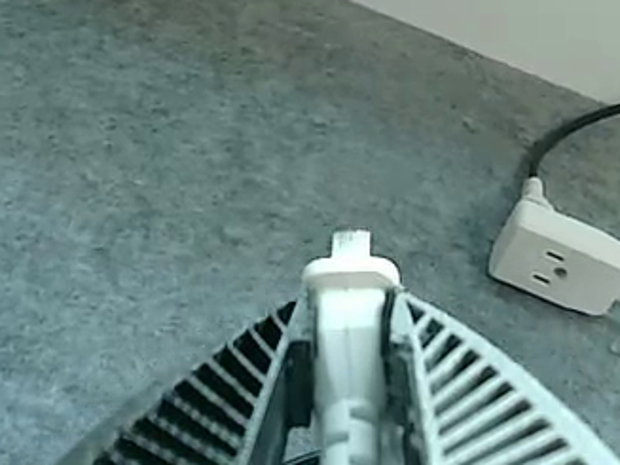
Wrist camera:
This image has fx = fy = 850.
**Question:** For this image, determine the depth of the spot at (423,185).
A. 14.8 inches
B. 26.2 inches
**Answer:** A

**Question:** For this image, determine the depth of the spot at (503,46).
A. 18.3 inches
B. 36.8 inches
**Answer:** A

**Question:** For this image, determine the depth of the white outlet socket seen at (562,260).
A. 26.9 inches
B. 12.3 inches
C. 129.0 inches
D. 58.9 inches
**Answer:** B

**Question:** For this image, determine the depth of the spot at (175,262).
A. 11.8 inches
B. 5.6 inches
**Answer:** A

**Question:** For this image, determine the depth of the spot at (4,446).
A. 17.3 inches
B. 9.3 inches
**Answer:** B

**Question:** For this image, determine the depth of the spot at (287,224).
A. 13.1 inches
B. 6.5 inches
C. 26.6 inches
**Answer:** A

